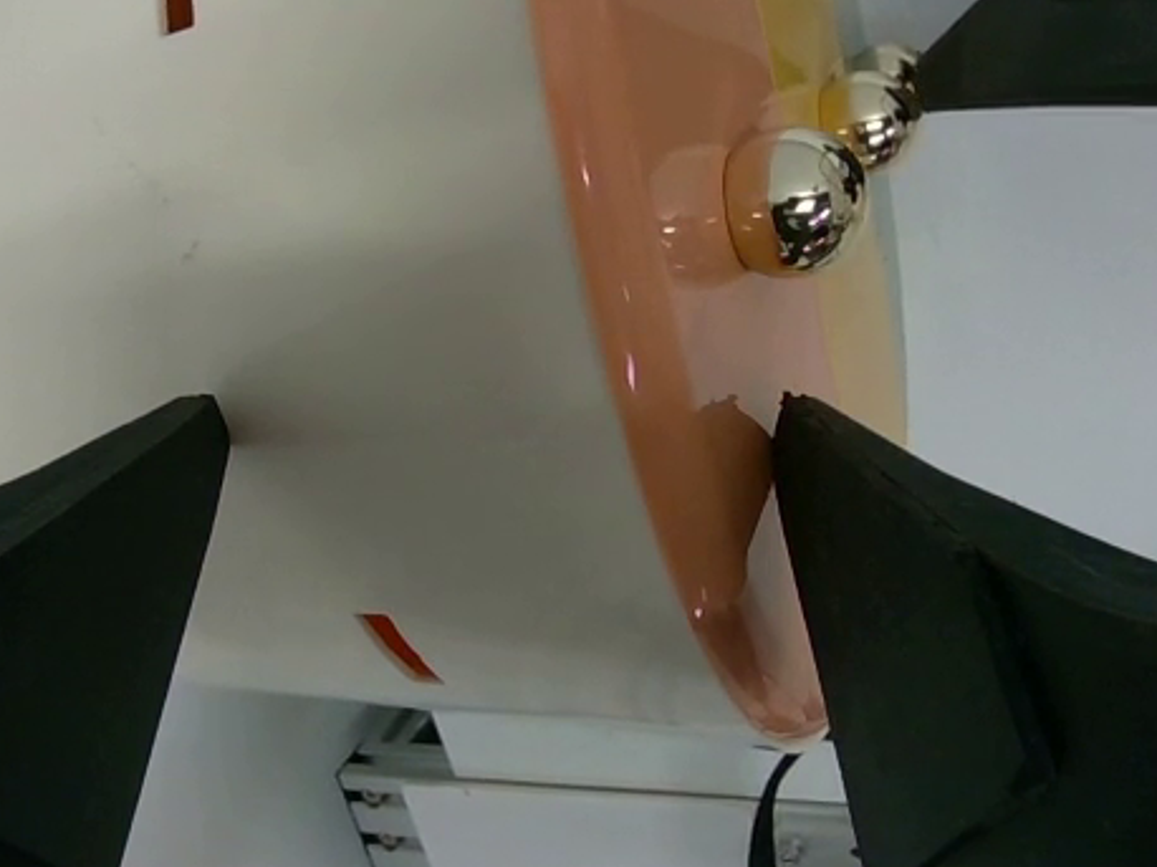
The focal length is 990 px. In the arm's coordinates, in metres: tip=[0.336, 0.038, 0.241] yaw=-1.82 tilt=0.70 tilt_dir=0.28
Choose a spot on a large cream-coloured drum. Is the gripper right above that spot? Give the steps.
Large cream-coloured drum: at (314, 84)
Where the gripper would land: (490, 417)
Error right in the image ≈ -0.015 m
Error up in the image ≈ 0.050 m
Image right, in the arm's axes = (cos(yaw), sin(yaw)) = (cos(-1.82), sin(-1.82)) = (-0.247, -0.969)
Image up, in the arm's axes = (-sin(yaw), cos(yaw)) = (0.969, -0.247)
Move = error right × image right + error up × image up = -0.015 × (-0.247, -0.969) + 0.050 × (0.969, -0.247) = (0.052, 0.002) m
New position = tip + move = (0.336, 0.038) + (0.052, 0.002) = (0.388, 0.040) m
Length of the move = √(0.052² + 0.002²) = 0.052 m
Lined up (within 0.02 m)? 0.052 ≥ 0.02, so no
